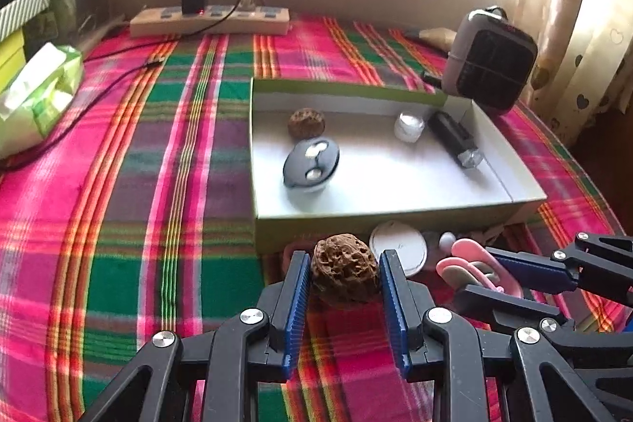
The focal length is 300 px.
Operator: Tapping the black flashlight on its right edge sends it which way, away from the centre or toward the centre of the image?
Robot: toward the centre
Operator: Pulling a string tight with the black flashlight as the anchor and the brown walnut as the far end, which way does it stretch in the image, right or left?
Robot: left
Operator: In a depth map from this camera where larger values mean farther, would the brown walnut have a larger value than the black flashlight?
Robot: no
Operator: If both were the same real size, which would look bigger in the photo: the black flashlight or the brown walnut?
Robot: the brown walnut
